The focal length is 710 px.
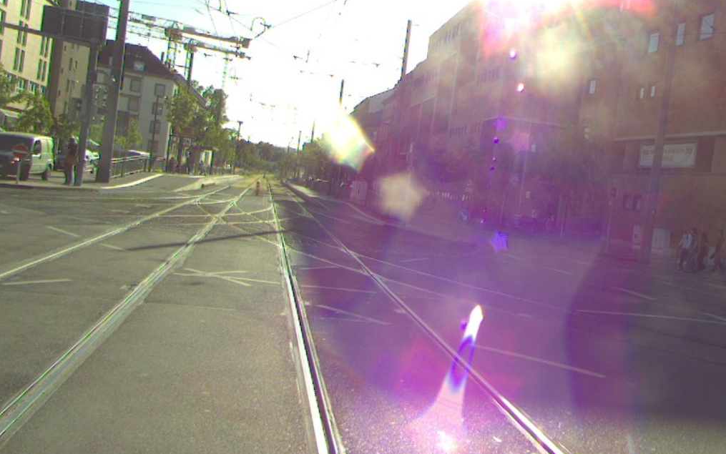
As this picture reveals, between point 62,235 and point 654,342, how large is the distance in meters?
9.72

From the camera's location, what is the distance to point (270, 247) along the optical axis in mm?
14619

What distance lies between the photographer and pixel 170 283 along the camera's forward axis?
9139 mm

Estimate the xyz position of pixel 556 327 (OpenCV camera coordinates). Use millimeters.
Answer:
(2496, 1253, 8888)

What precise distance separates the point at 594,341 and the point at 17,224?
34.0 feet

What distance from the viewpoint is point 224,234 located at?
16115mm

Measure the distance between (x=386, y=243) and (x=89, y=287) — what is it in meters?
11.3

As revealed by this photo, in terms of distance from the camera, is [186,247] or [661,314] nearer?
[661,314]

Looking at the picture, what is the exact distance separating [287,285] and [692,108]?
32.8m

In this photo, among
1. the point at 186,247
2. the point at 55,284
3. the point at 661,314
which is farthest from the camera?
the point at 186,247

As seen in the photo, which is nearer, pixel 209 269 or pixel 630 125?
pixel 209 269

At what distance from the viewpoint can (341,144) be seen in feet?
170

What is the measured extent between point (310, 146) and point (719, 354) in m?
67.9

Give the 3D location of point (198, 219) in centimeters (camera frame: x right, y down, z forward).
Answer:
(-416, -21, 1941)

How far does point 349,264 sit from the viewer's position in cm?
1325

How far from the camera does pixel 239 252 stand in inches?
519

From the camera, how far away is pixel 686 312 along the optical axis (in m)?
11.7

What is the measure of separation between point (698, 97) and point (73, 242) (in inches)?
1307

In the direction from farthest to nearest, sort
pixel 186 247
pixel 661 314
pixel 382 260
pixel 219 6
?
pixel 219 6, pixel 382 260, pixel 186 247, pixel 661 314

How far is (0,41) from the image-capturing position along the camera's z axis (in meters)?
76.4

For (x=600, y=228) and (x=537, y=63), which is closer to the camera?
(x=600, y=228)

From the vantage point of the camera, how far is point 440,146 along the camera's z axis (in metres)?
66.6

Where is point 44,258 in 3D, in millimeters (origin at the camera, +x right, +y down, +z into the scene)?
(-4104, 385, 10177)
